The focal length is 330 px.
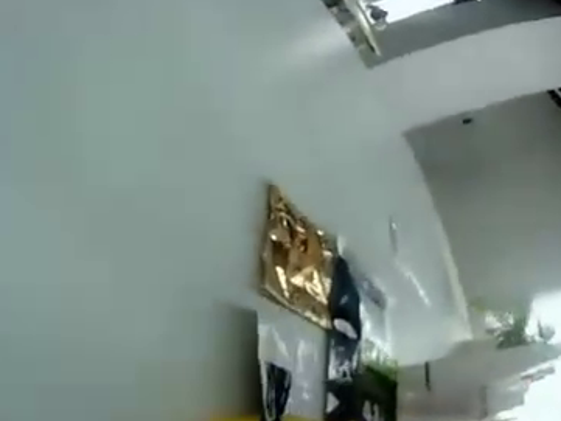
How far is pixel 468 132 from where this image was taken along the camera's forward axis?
2888 mm

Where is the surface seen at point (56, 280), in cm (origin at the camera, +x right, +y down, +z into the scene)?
(-6.2, 1.7, 7.4)

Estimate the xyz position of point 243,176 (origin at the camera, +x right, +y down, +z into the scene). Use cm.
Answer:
(-1.9, -1.8, 16.6)

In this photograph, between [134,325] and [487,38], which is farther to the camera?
[487,38]

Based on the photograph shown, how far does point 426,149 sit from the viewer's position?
10.099 feet

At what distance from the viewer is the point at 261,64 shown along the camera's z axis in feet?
0.77

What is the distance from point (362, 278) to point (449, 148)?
3202mm

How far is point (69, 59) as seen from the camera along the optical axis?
0.10 meters

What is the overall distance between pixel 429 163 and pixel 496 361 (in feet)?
10.28

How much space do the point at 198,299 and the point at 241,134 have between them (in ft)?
0.32

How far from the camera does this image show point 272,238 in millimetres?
163

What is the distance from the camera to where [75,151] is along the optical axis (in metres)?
0.09

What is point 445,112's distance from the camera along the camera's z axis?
2.42 m

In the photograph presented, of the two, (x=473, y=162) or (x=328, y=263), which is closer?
(x=328, y=263)

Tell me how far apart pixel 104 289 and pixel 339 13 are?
10.915 feet

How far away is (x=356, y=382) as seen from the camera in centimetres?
18.7

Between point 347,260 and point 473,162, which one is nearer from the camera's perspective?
point 347,260

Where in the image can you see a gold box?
(299,258)

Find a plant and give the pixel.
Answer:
[512,330]
